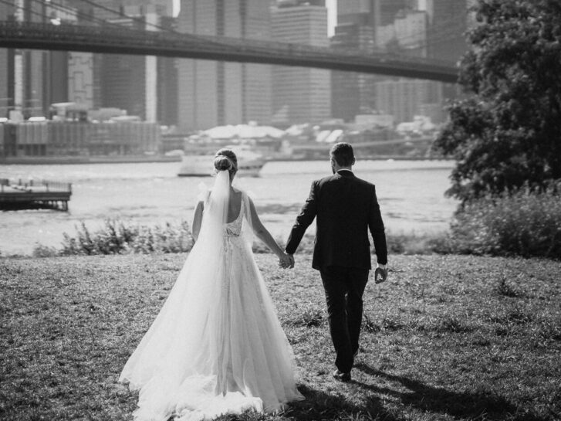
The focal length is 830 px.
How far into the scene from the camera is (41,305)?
8468mm

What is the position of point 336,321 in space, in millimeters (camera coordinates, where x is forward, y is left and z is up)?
(5879, -391, -785)

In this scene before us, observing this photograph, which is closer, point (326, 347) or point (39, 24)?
point (326, 347)

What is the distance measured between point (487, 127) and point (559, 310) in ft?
49.2

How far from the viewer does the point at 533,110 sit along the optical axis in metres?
22.4

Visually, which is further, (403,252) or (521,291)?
(403,252)

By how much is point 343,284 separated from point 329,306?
179 millimetres

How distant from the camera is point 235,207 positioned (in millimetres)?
5867

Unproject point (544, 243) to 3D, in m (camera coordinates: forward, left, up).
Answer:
(14.39, -4.51, -0.57)

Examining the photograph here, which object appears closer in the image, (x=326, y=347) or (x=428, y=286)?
(x=326, y=347)

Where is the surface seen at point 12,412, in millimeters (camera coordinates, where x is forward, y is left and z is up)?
(5192, 1695, -1281)

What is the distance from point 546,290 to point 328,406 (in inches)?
216

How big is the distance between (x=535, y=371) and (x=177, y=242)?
1037 cm

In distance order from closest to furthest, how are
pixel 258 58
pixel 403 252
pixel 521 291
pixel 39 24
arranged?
pixel 521 291
pixel 403 252
pixel 39 24
pixel 258 58

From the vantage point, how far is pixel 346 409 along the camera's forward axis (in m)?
5.32

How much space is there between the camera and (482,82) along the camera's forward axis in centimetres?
2420

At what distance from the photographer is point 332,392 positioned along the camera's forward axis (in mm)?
5771

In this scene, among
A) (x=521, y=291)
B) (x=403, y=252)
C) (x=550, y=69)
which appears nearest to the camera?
(x=521, y=291)

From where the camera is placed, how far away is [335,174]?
599 cm

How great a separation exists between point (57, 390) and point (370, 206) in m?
2.54

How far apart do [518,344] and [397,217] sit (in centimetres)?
3506

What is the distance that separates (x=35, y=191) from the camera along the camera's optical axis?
162 feet

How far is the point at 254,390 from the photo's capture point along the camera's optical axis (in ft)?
17.3
